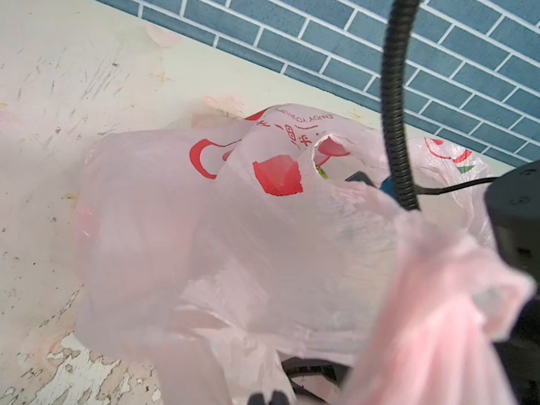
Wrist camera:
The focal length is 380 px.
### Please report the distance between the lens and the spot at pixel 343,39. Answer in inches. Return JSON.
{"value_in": 25}

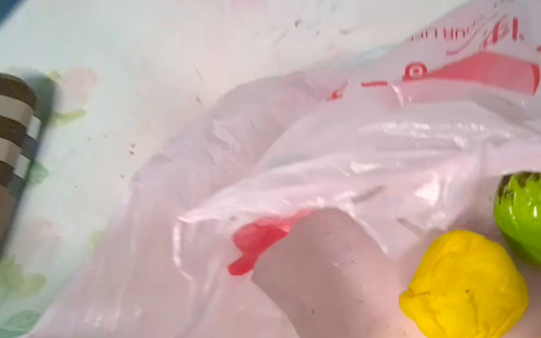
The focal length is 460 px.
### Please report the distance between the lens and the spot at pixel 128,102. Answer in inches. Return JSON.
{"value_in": 18}

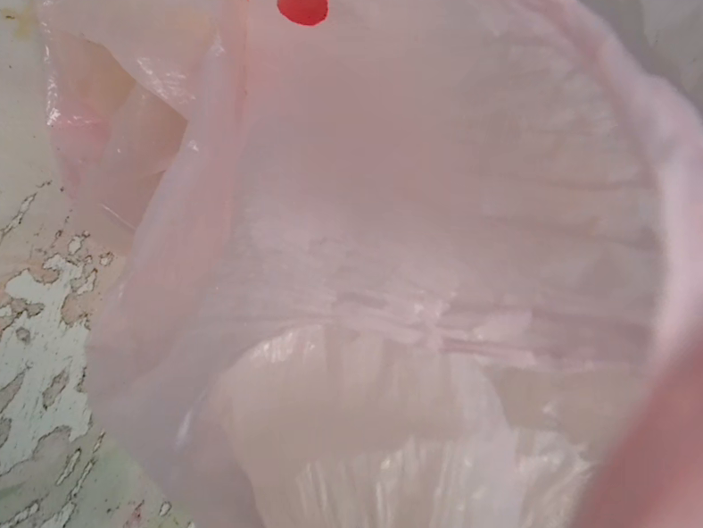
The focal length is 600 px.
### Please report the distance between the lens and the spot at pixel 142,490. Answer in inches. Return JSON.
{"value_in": 9}

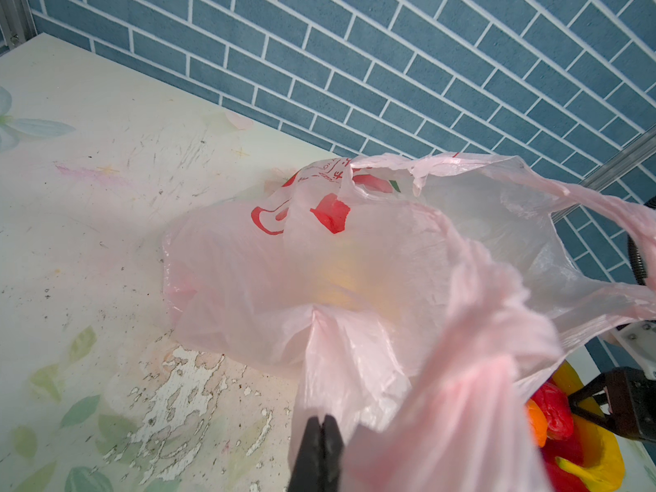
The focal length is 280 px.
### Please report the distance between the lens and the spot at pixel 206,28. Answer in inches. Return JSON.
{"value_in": 20}

